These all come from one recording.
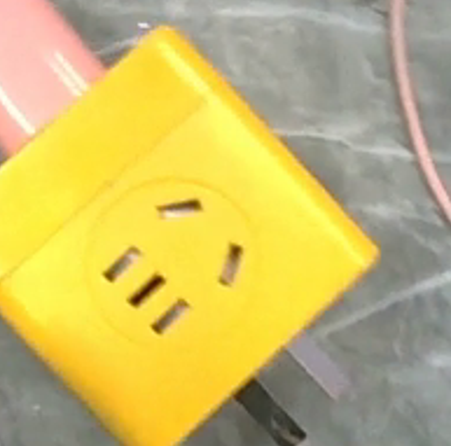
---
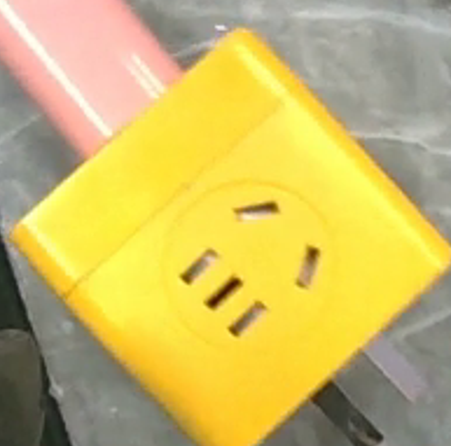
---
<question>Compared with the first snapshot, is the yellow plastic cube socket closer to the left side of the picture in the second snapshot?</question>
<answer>No.</answer>
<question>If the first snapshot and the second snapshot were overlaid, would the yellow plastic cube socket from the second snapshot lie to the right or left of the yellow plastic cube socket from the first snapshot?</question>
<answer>Right.</answer>
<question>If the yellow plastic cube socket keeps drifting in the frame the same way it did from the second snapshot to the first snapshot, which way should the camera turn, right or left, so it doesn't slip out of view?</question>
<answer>Left.</answer>
